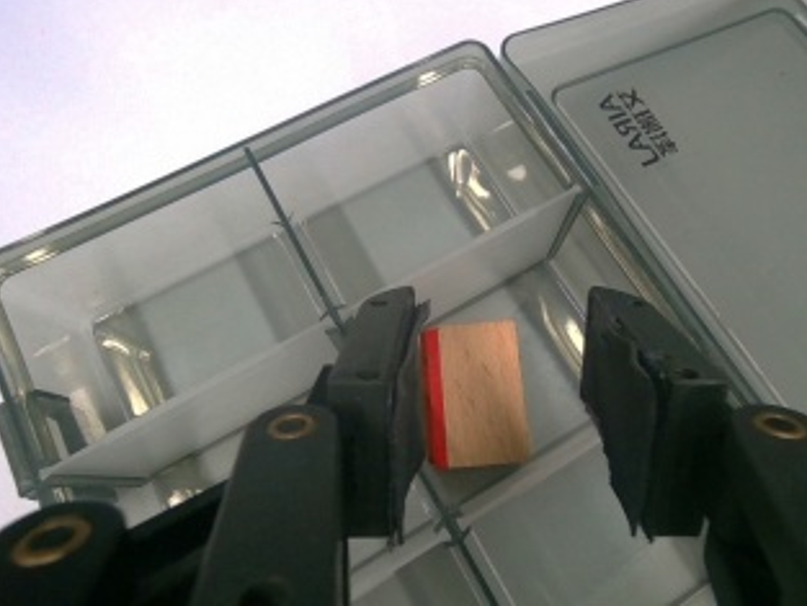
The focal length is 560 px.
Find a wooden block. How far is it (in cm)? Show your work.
Location: (478, 429)
Edges: (469, 326), (481, 465)
Apparent size = sqrt((481 - 469)^2 + (465 - 326)^2) = 140 px
Real size: about 3.4 cm
Distance from the camera = focal length * real size / apparent size = 560 * 3.4 / 140 = 13.6 cm
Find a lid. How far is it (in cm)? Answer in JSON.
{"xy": [785, 158], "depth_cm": 17.7}
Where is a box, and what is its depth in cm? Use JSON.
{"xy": [705, 153], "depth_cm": 17.2}
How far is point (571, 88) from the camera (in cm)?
16.7
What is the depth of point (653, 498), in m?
0.075
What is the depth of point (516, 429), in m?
0.137
